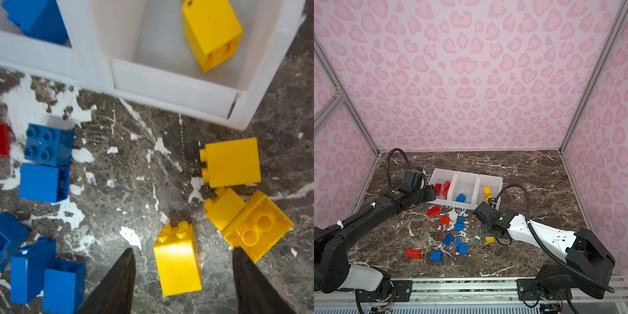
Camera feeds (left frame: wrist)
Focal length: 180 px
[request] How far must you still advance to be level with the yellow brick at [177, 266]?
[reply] 27 millimetres
